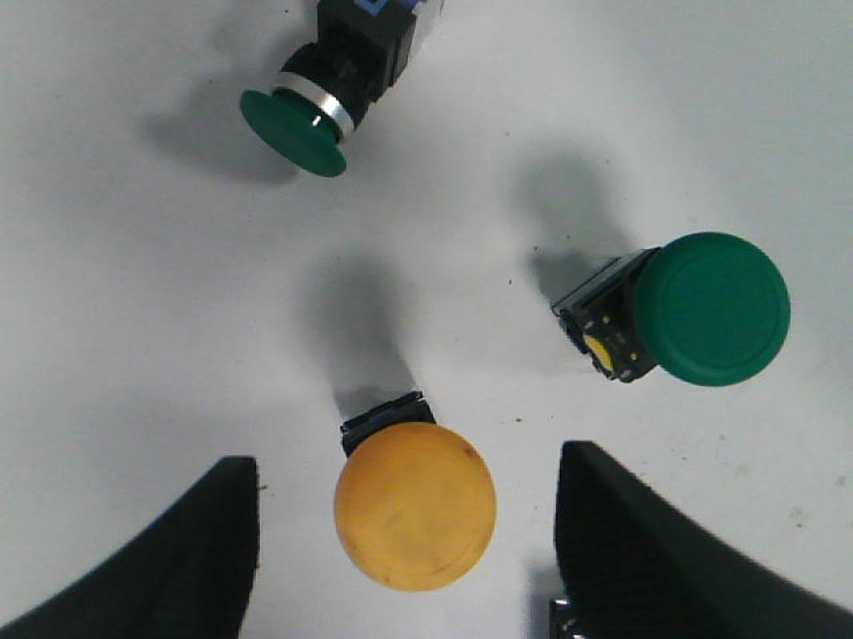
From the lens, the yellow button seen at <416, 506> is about 152 mm away.
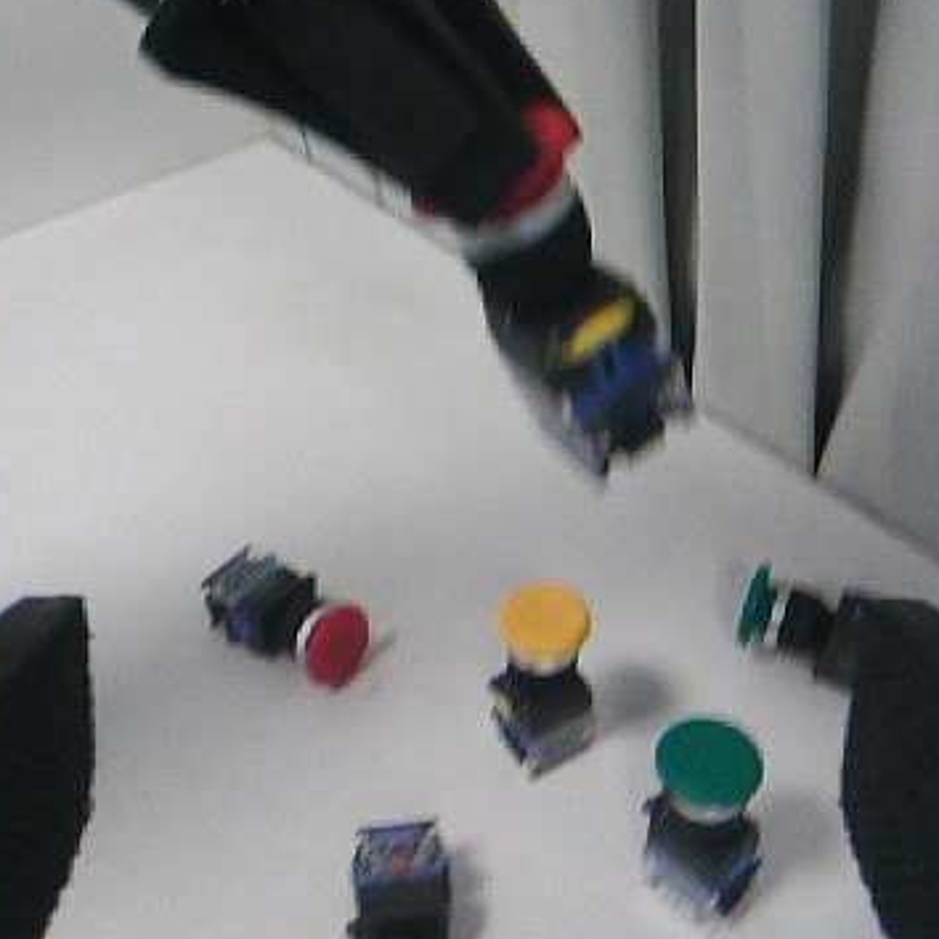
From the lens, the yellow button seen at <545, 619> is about 521 mm away.
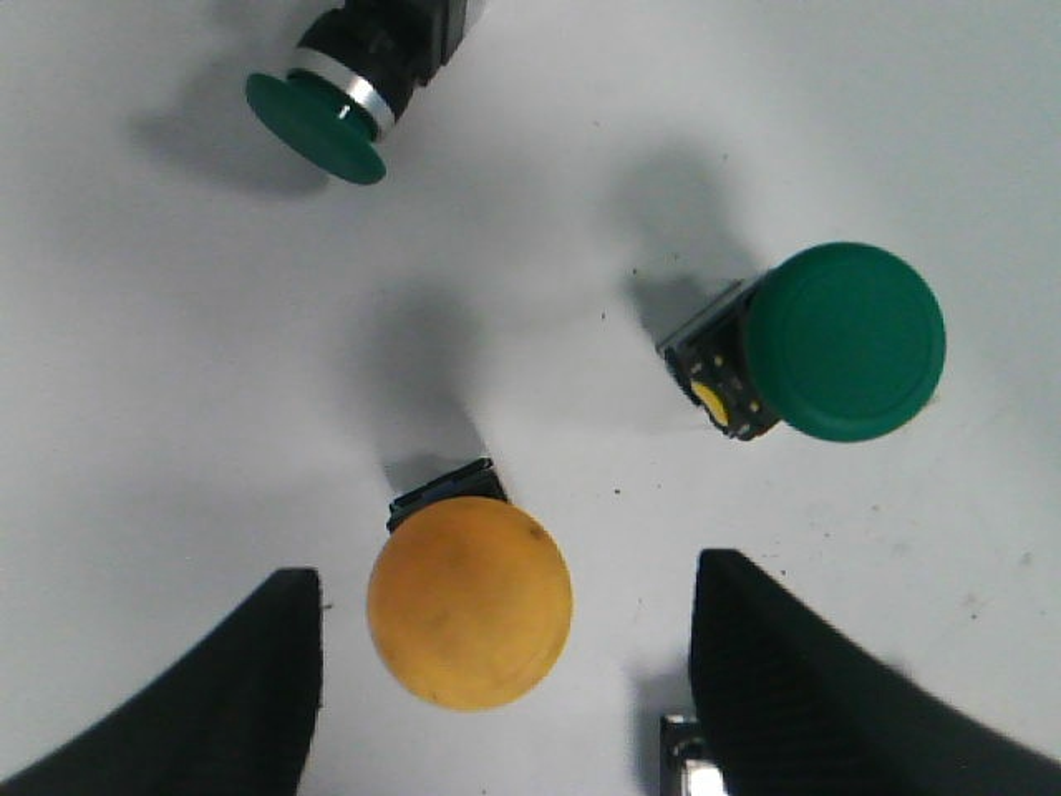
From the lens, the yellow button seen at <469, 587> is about 149 mm away.
